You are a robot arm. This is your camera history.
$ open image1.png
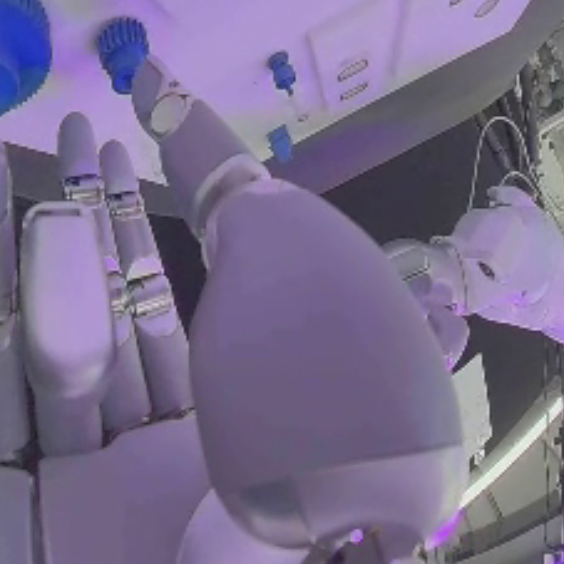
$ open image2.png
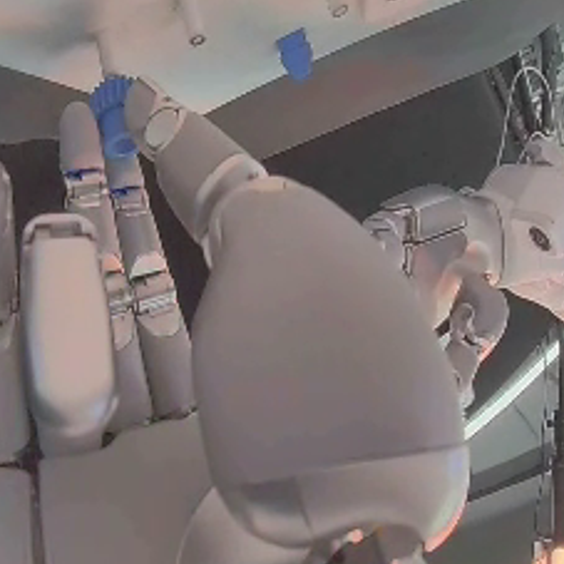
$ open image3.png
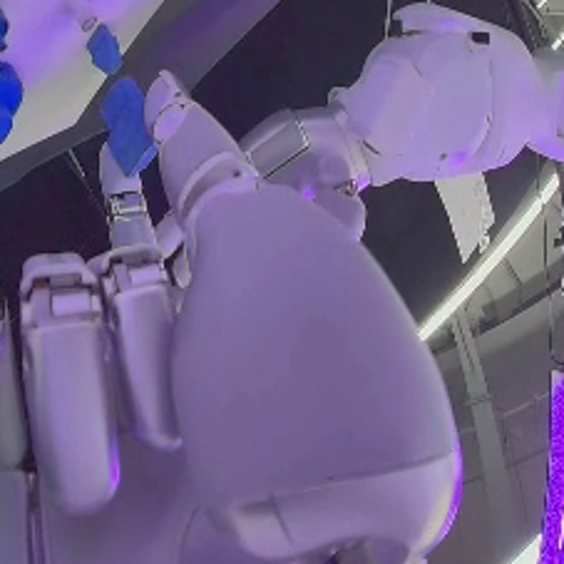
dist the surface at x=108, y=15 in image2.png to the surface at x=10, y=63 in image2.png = 0.049 meters
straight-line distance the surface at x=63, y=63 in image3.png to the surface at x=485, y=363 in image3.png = 3.433 meters
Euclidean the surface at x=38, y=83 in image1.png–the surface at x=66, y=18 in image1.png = 0.024 meters
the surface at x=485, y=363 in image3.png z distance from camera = 2.845 meters
